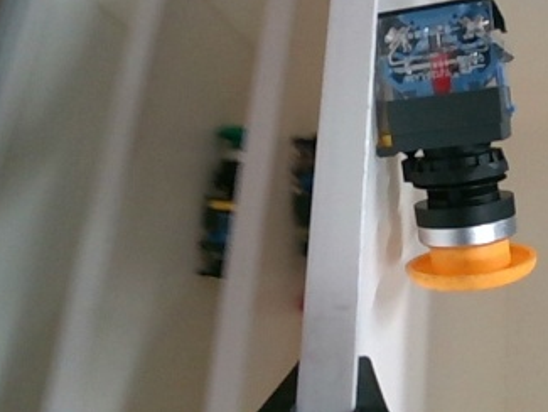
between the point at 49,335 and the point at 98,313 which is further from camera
The point at 49,335.
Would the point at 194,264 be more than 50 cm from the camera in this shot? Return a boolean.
False
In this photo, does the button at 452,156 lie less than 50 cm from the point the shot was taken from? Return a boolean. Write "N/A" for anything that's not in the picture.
True
